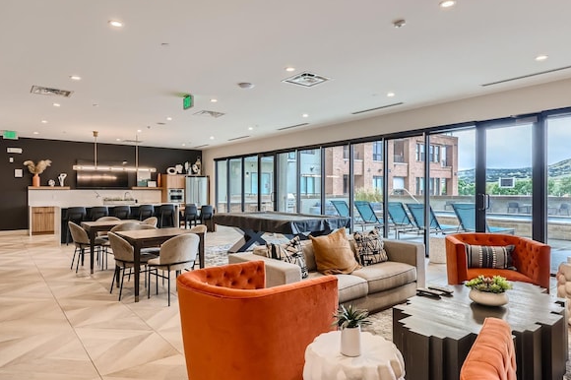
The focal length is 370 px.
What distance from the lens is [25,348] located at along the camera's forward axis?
10.3 feet

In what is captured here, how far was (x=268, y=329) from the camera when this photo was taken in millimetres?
2012

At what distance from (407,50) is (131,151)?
1116 cm

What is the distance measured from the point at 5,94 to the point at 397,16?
6.34 m

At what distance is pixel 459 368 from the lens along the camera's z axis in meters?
2.20

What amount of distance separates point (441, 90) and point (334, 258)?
12.4 ft

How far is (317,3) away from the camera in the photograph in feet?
10.8

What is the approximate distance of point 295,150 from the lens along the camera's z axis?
34.0 feet

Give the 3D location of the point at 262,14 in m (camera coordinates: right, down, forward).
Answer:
(-0.22, -1.63, 3.49)

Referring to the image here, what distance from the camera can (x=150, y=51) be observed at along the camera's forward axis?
4390 millimetres

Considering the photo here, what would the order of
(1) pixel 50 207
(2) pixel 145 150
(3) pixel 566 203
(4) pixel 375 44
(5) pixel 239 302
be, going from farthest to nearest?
(2) pixel 145 150 > (1) pixel 50 207 > (3) pixel 566 203 > (4) pixel 375 44 > (5) pixel 239 302

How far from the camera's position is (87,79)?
215 inches

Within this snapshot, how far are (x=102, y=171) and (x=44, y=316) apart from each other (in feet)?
31.1

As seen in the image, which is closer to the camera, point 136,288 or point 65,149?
point 136,288

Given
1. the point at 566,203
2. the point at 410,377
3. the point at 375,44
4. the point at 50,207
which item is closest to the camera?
the point at 410,377

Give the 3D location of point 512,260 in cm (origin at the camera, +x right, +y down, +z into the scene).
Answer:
(263, 82, 434)

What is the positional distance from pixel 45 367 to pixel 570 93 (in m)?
7.14

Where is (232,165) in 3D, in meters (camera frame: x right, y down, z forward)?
(-1.86, -0.85, 13.13)

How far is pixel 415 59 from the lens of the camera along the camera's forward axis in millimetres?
4719

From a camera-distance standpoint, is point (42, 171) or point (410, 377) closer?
point (410, 377)

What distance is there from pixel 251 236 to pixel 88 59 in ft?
13.2

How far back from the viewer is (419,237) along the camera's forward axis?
26.0ft
